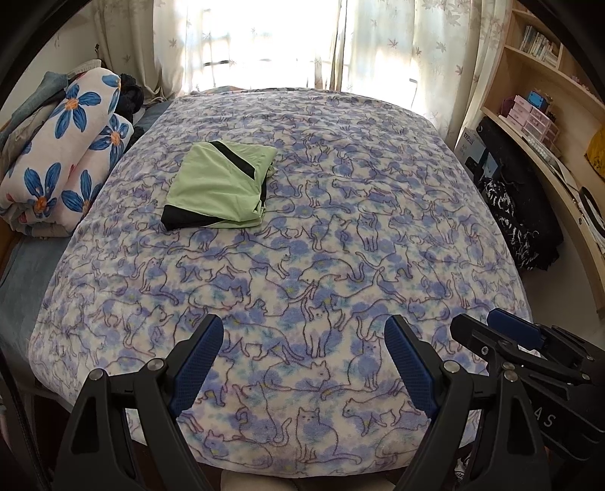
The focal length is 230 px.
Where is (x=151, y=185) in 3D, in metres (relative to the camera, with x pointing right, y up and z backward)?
(-0.447, 0.211, -0.571)

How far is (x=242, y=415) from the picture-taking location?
303mm

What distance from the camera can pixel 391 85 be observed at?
3.600ft

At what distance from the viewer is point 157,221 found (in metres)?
0.501

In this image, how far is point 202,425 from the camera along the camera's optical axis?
0.282 m

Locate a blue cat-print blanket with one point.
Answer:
(378, 234)

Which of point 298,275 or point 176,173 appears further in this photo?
point 176,173

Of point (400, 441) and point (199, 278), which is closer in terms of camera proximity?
point (400, 441)

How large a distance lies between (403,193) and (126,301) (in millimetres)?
741

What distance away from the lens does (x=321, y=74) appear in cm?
107.9

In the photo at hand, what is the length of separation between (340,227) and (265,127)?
560 millimetres

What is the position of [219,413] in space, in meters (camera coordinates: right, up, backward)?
(-0.132, -0.258, -0.300)

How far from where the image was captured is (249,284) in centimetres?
43.4

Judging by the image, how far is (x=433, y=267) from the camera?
445 millimetres

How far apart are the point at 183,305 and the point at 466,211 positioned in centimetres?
78.7

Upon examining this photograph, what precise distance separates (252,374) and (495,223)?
0.789 meters

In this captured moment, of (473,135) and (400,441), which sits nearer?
(400,441)

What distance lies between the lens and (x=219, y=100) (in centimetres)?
103.3

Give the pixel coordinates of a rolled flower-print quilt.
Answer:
(64, 166)
